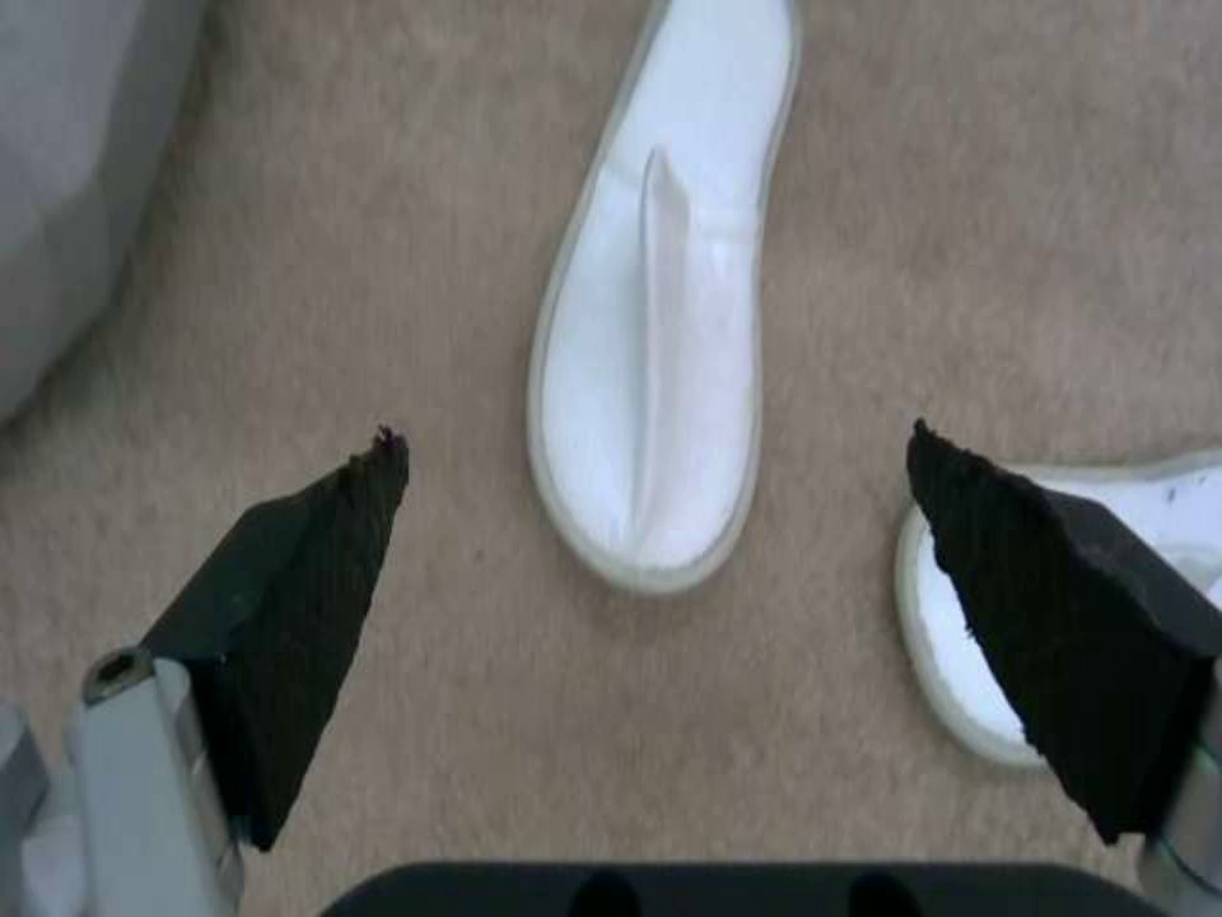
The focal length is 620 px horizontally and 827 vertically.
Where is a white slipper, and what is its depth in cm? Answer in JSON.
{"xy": [642, 399], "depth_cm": 27.7}
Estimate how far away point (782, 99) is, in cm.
33.7
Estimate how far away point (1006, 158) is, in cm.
38.6
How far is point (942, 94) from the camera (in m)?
0.385
